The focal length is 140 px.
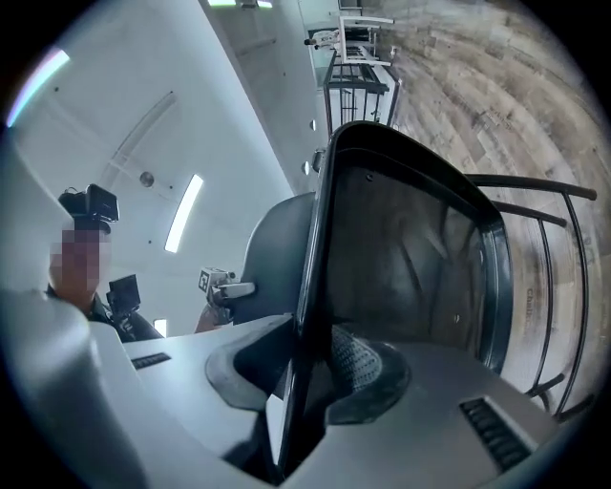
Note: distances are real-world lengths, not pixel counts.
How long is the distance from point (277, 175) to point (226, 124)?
5.242 feet

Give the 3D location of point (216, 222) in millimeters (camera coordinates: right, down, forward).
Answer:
(-2198, -517, 3044)

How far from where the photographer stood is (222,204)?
3131mm

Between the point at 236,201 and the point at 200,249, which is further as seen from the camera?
the point at 236,201

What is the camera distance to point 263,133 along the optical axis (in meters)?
2.151

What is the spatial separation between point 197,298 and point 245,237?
218.1cm

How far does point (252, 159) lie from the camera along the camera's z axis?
9.274 ft

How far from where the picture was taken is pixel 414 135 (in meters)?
1.020

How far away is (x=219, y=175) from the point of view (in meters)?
2.806

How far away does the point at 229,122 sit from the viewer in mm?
1920

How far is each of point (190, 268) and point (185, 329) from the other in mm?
1341

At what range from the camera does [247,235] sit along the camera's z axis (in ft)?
13.943

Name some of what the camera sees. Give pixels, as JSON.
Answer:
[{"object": "seat", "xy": [410, 257]}]

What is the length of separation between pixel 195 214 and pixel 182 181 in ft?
2.297

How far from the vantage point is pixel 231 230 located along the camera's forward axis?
3575 mm

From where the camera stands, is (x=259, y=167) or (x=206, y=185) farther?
(x=259, y=167)

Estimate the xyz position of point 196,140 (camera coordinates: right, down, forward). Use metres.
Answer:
(-2.201, -2.008, 2.014)
